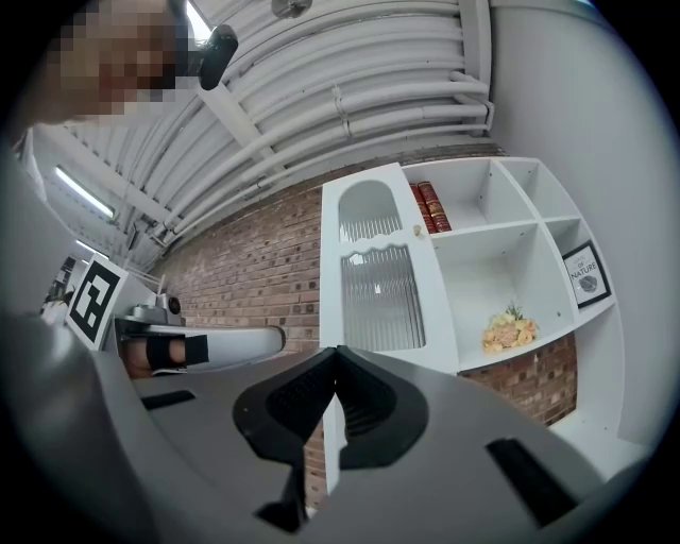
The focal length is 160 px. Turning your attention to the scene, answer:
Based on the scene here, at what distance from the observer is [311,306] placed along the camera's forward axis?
761mm

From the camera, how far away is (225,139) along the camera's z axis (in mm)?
1056

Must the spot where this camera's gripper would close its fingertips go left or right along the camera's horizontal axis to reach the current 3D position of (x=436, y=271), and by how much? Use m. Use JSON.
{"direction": "right", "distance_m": 0.235}

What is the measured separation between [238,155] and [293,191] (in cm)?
51.3

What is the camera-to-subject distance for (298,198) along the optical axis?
1.148m

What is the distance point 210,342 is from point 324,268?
0.357 meters

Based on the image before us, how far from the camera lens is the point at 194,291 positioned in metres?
1.210

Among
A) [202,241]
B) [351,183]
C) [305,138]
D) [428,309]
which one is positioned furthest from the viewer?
[202,241]

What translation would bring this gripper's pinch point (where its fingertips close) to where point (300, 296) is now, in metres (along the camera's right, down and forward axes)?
(-0.197, 0.084, 0.695)

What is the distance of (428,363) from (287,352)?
2.110ft

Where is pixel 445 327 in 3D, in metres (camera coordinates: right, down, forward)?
(0.225, 0.123, 0.296)

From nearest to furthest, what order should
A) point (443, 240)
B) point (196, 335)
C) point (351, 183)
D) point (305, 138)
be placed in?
point (196, 335)
point (443, 240)
point (351, 183)
point (305, 138)

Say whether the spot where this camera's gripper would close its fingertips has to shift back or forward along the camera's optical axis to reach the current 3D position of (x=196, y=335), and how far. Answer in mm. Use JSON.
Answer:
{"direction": "back", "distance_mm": 21}

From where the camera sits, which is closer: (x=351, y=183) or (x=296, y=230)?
(x=351, y=183)

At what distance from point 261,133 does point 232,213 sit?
0.862m

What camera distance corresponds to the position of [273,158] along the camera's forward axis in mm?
992

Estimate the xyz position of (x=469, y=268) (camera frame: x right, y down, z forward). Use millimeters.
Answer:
(492, -8, 516)

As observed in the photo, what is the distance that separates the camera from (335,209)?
1.693 ft

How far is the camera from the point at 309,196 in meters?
1.108

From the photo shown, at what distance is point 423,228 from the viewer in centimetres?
39.3

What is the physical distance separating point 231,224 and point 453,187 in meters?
1.774

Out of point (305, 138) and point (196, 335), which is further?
point (305, 138)

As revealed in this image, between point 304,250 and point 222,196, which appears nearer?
point 304,250

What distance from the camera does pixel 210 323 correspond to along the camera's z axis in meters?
0.973

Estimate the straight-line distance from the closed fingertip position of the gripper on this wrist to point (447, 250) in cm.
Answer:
47.9

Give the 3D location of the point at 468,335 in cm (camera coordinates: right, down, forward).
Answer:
(43.9, 22.3, 44.2)

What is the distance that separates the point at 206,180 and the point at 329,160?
1.070 metres
